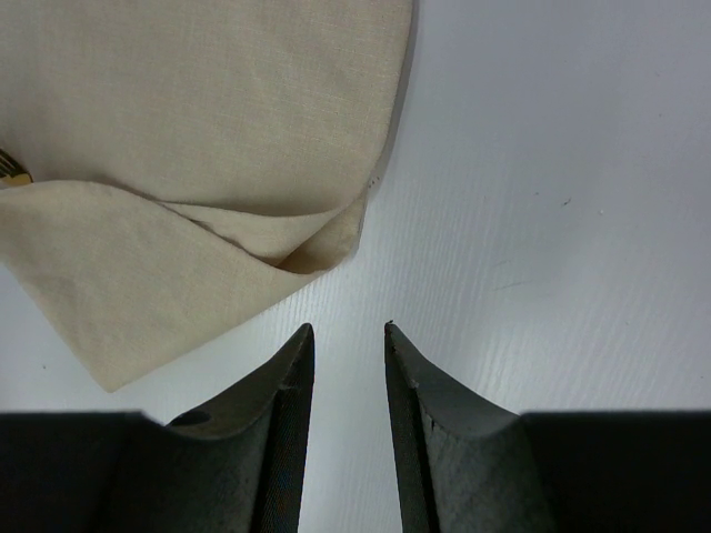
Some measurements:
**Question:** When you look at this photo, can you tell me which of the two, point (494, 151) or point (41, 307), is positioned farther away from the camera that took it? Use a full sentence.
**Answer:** Of the two, point (494, 151) and point (41, 307), the farther is point (41, 307).

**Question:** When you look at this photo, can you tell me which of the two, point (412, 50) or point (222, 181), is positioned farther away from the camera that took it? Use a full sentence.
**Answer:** Of the two, point (412, 50) and point (222, 181), the farther is point (222, 181).

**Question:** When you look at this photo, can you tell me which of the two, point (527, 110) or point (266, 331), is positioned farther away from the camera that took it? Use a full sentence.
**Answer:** Of the two, point (527, 110) and point (266, 331), the farther is point (266, 331).

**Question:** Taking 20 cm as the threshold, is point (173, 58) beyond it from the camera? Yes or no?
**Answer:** yes

